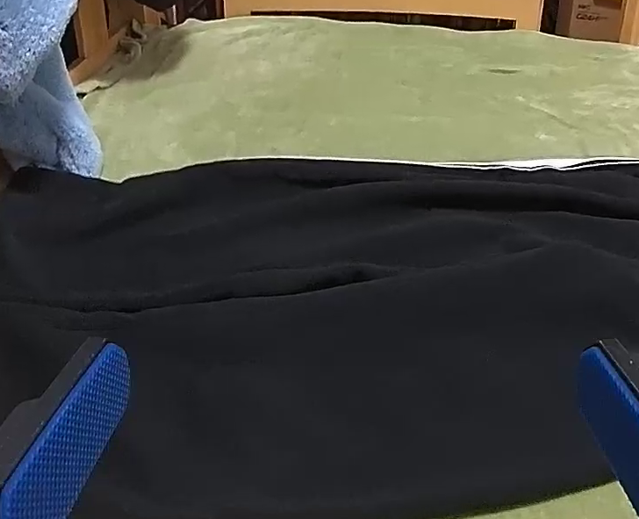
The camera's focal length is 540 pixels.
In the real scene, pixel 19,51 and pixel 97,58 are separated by 0.515 m, point to point.
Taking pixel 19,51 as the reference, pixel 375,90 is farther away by 0.397 m.
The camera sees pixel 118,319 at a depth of 0.471 m.
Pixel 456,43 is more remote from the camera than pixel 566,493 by 0.670 m.
